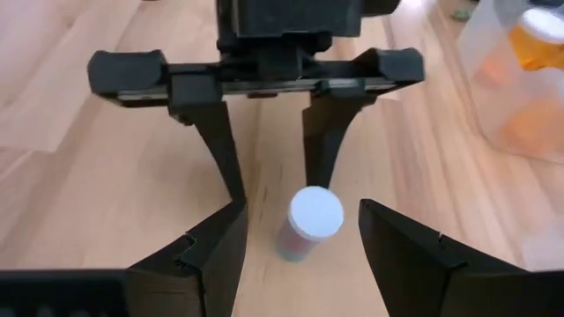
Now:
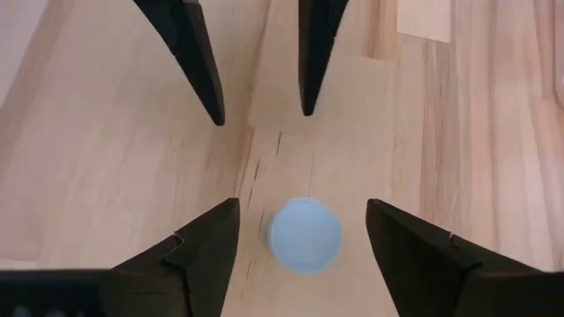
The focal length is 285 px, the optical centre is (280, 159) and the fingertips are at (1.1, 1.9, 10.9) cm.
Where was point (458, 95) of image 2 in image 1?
[412, 135]
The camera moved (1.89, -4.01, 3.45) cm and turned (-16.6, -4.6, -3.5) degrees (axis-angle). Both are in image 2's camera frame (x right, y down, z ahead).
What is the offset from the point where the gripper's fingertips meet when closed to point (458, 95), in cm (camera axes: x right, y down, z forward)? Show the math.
In image 1: (412, 135)
Lens distortion: small
With the camera's turn undone = (412, 135) rotated by (16.6, 4.6, 3.5) degrees = (455, 54)
Parallax in y = 54 - 95 = -41 px
Pixels from centre = 54 - 159 = -105 px
Depth = (focal length * move down - pixels from centre * move ahead) / parallax = (285 * (-4.01) - (-105) * 3.45) / (-41) = (-1142.85 - (-362.25)) / (-41) = -780.6 / (-41) = 19.0 cm
Right of the camera = (x - centre x) * depth / focal length = (458 - 280) * 19.0 / 285 = 11.9 cm
Down from the camera = (y - centre y) * depth / focal length = (95 - 159) * 19.0 / 285 = -4.3 cm
Offset = (right, down, depth) - fingertips = (11.9, -4.3, 19.0) - (1.1, 1.9, 10.9) = (10.8, -6.2, 8.1) cm
Is that point where the fingertips would close? no
